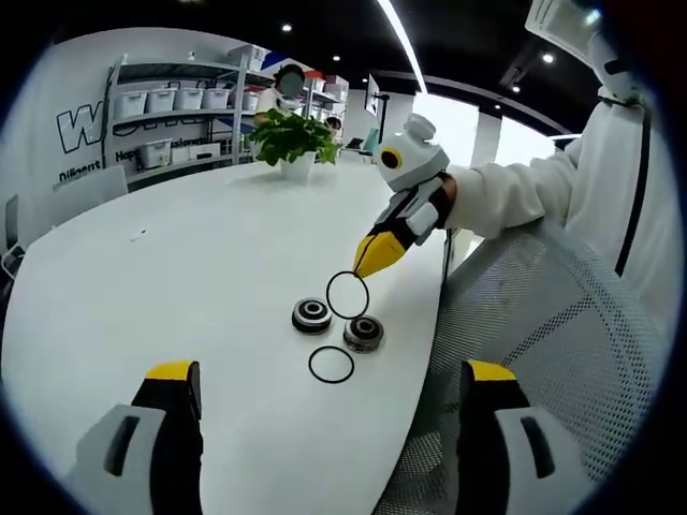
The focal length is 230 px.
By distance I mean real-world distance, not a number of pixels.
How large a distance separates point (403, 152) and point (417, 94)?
19.178 feet

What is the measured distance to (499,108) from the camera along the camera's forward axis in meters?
3.452

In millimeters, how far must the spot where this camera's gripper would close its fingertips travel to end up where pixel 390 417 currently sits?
99

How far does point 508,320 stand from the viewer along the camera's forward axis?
0.203 meters

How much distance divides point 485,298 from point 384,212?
0.187m

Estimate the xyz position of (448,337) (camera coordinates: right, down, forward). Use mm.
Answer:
(166, 115, 300)

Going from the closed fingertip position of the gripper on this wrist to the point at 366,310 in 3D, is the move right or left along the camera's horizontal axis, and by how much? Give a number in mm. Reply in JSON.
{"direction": "right", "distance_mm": 31}

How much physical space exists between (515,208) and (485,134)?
18.915 feet

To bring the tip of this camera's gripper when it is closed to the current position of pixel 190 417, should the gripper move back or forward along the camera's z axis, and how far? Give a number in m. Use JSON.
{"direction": "back", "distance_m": 0.060}

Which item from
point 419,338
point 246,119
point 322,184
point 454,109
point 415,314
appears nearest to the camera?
point 419,338

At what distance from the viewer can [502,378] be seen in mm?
70

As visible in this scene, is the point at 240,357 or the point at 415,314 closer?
the point at 240,357

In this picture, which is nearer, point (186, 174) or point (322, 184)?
point (322, 184)

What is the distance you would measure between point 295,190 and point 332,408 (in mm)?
703

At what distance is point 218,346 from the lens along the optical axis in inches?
7.92

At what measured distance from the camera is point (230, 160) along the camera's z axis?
2.442m

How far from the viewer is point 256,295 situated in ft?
0.912

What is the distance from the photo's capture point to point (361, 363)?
0.212 m

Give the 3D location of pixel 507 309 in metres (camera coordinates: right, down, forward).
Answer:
(0.204, 0.058, 0.215)

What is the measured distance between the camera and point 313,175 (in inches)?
40.63

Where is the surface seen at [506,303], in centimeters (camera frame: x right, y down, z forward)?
(20.8, 5.2, 22.2)

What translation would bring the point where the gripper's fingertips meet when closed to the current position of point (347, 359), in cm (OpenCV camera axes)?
(0.5, 4.1, 9.8)

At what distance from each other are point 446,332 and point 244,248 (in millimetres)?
363

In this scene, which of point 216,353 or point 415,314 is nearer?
point 216,353

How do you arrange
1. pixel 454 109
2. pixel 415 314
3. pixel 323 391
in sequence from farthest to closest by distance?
pixel 454 109, pixel 415 314, pixel 323 391

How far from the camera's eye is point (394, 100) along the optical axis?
440.4 centimetres

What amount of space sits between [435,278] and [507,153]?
584.4cm
